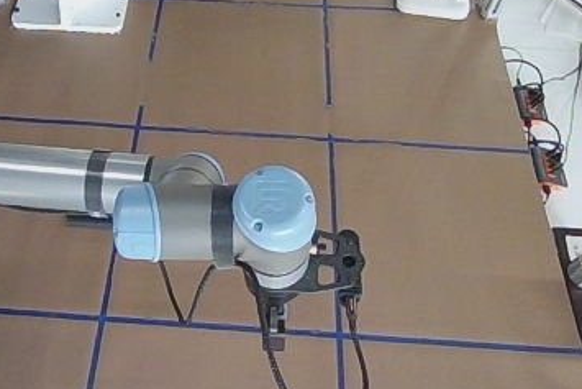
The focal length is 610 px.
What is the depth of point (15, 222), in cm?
112.5
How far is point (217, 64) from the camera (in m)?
1.356
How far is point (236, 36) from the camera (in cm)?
140.5
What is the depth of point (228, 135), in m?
1.240
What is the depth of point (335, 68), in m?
1.353
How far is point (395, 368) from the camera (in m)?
0.978
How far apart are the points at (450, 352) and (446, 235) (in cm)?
21.7
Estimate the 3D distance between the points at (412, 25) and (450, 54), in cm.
11.8
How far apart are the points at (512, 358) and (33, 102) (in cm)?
102.5
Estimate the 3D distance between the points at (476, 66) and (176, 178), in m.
0.979
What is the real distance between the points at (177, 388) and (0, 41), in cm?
87.9
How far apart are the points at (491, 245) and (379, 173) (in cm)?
23.8
